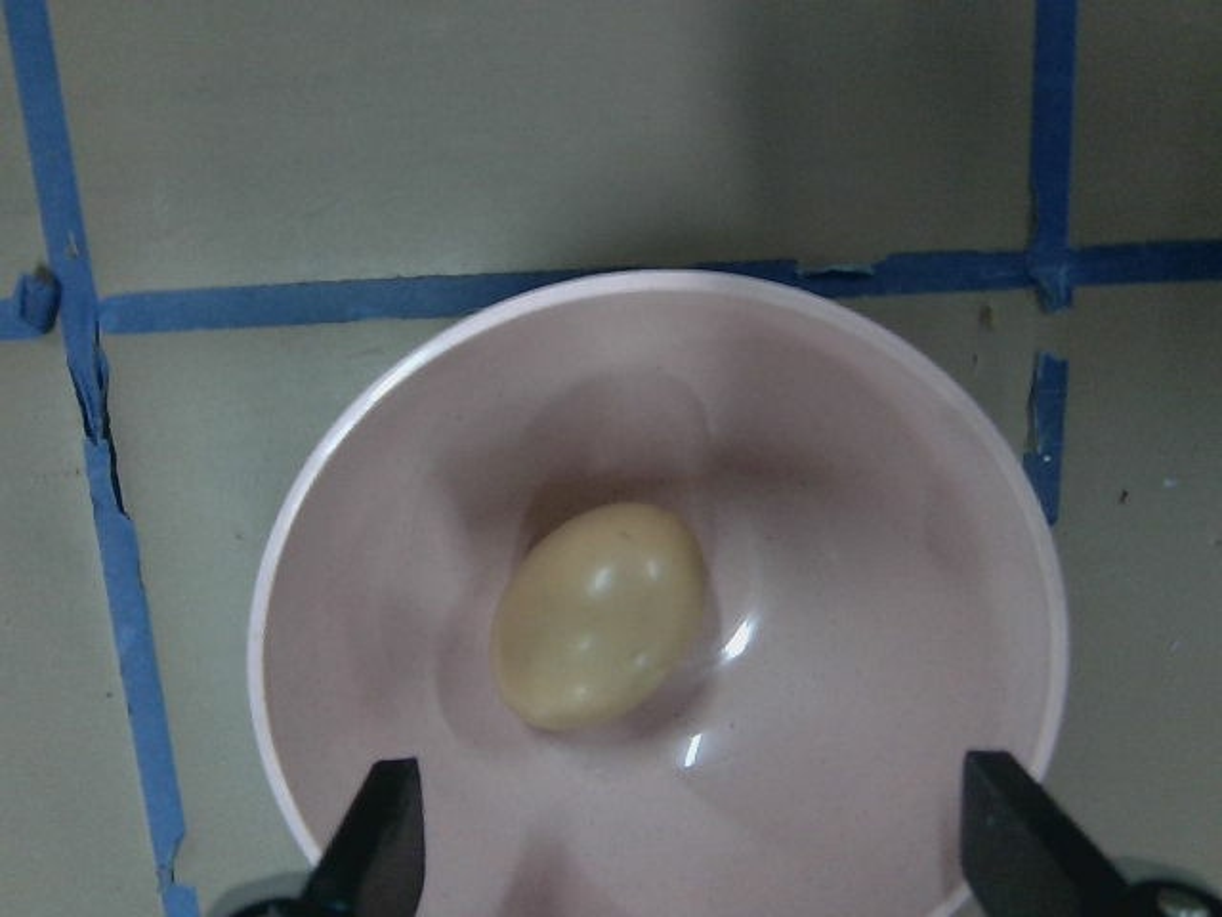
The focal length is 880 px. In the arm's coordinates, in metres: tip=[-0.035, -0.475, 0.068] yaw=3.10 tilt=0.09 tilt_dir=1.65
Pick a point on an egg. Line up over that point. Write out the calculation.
Egg: at (600, 610)
Spot straight below the gripper: (669, 683)
Error right in the picture ≈ -0.016 m
Error up in the picture ≈ 0.019 m
Picture right, in the arm's axes = (cos(yaw), sin(yaw)) = (cos(3.10), sin(3.10)) = (-0.999, 0.042)
Picture up, in the arm's axes = (-sin(yaw), cos(yaw)) = (-0.042, -0.999)
Move = error right · picture right + error up · picture up = -0.016 · (-0.999, 0.042) + 0.019 · (-0.042, -0.999) = (0.015, -0.020) m
Target = tip + move = (-0.035, -0.475) + (0.015, -0.020) = (-0.020, -0.495) m
Length of the move = √(0.015² + (-0.020)²) = 0.025 m
Lined up before moving (within 0.02 m)? 0.025 ≥ 0.02, so no
